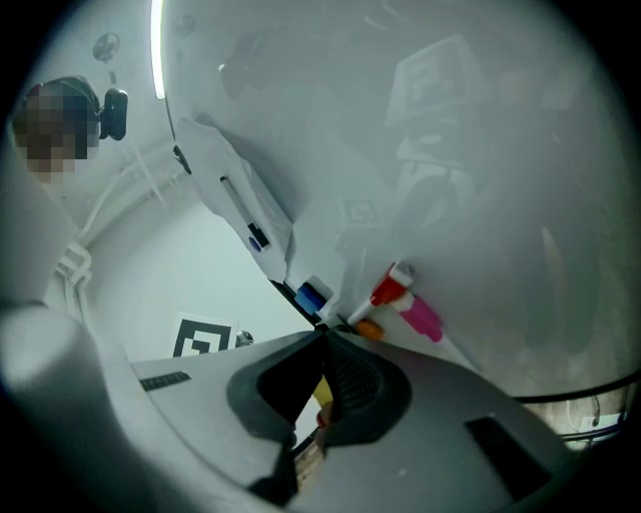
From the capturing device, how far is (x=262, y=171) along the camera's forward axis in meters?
0.11

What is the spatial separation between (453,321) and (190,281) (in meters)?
1.76

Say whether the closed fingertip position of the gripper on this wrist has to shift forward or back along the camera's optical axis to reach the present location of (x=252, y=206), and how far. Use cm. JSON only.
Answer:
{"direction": "forward", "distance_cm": 5.5}

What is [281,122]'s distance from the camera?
0.07 m

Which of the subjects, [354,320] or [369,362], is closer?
[369,362]

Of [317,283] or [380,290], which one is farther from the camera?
[317,283]

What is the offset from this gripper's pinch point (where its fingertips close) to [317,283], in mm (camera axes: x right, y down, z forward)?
(3, -25, 62)

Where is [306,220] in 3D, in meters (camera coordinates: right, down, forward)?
(-0.011, -0.028, 0.110)

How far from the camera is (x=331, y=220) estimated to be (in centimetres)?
9.3

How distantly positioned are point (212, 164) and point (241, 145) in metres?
0.11

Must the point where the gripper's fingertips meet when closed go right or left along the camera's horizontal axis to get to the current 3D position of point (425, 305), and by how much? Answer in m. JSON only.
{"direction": "right", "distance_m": 0.069}

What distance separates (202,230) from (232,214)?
5.411ft

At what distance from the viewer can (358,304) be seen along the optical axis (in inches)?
5.28

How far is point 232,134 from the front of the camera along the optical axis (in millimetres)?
101

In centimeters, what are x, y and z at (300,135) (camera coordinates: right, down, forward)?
(-1.1, -6.4, 6.6)

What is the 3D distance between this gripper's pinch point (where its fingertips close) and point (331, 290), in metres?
0.06

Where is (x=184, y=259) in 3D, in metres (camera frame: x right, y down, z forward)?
(-1.403, 0.010, 1.234)

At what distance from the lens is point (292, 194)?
10.2cm

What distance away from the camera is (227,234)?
57.62 inches

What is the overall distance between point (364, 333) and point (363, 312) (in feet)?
0.14

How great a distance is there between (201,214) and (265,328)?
4.809 ft

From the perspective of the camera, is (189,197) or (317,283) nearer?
(317,283)

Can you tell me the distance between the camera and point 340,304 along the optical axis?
16.1 cm

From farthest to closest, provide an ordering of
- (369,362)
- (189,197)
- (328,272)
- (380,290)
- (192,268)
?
1. (189,197)
2. (192,268)
3. (328,272)
4. (380,290)
5. (369,362)

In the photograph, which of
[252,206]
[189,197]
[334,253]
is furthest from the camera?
[189,197]

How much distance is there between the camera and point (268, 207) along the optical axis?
117 millimetres

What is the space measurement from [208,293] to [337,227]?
5.178 ft
